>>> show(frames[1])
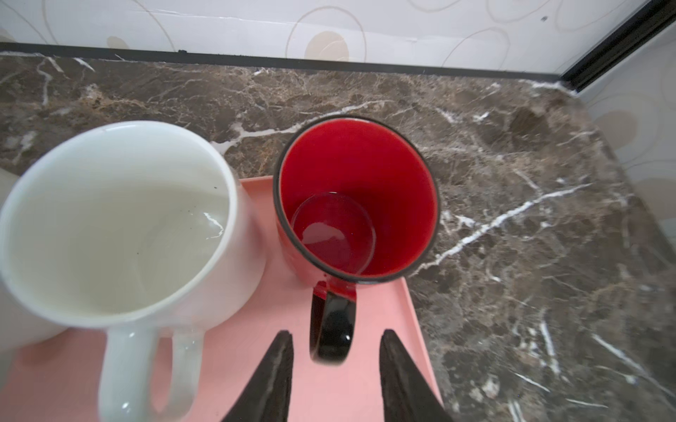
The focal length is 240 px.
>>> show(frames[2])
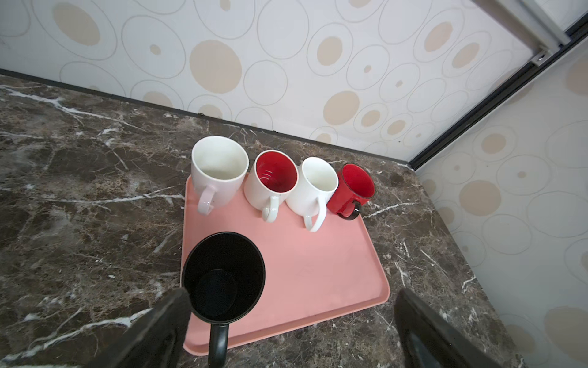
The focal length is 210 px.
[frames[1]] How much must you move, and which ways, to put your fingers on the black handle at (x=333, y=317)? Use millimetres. That's 0 mm right, 3 mm up and 11 mm forward.
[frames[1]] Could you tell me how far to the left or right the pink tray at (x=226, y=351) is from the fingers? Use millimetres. My estimate is 70 mm left.
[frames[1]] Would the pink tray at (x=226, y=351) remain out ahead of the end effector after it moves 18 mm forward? yes
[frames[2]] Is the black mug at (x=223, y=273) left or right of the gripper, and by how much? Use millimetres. For the black mug at (x=223, y=273): 99 mm left.
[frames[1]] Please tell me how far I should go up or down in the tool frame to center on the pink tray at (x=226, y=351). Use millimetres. That's 59 mm down, gripper frame.
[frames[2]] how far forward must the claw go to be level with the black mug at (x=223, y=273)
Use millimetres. Estimated 159 mm.
